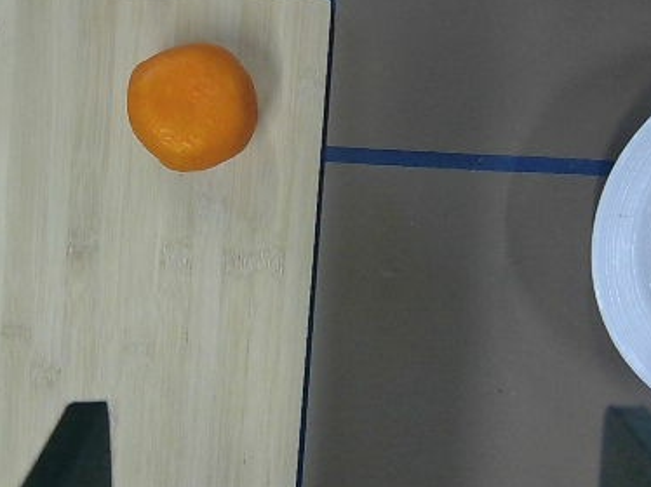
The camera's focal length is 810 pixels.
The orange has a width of 7.0 centimetres.
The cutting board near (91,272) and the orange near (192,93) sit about 13.8 centimetres from each other.
